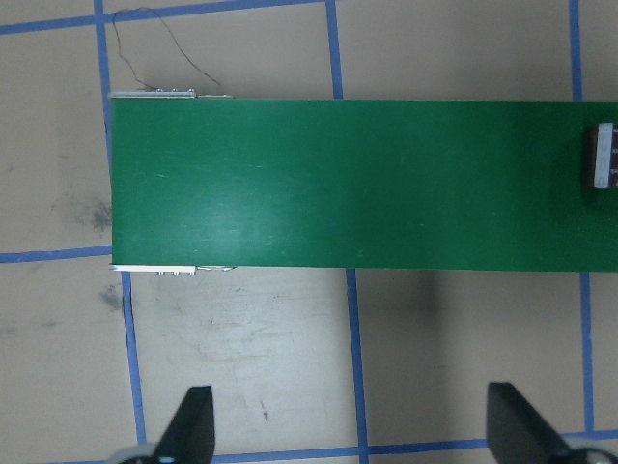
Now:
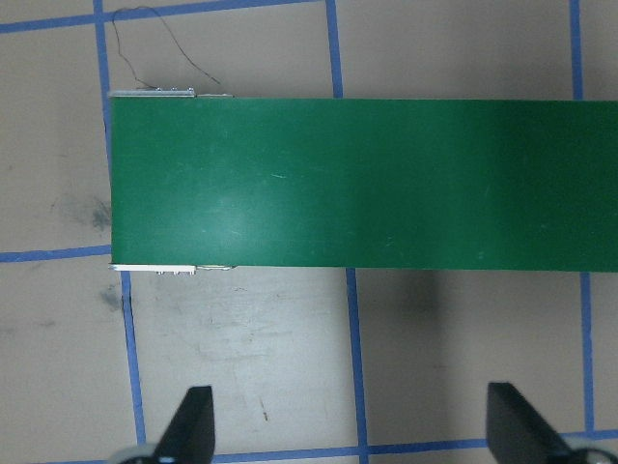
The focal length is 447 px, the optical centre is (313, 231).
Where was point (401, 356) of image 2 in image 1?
[401, 356]
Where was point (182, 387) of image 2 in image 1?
[183, 387]
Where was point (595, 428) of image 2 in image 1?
[595, 428]
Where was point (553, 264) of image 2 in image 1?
[553, 264]
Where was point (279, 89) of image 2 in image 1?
[279, 90]
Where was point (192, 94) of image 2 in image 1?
[192, 95]
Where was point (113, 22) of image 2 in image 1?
[113, 23]
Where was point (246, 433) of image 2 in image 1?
[247, 433]
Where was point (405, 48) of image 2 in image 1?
[404, 49]
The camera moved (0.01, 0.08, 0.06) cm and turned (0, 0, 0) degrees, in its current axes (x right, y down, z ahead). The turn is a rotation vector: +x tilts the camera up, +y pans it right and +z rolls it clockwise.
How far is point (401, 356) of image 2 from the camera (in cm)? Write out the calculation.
Same point in image 1: (401, 356)
Lens distortion: small
With the camera's turn undone = (401, 356) rotated by (0, 0, 0) degrees = (401, 356)
Parallax in x = 401 − 401 = 0 px, too small to triangulate
Depth by eye ≈ 47.4 cm
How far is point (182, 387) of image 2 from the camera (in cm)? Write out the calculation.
Same point in image 1: (183, 387)
Lens distortion: small
With the camera's turn undone = (183, 387) rotated by (0, 0, 0) degrees = (183, 387)
Parallax in x = 183 − 182 = 1 px, too small to triangulate
Depth by eye ≈ 48.4 cm
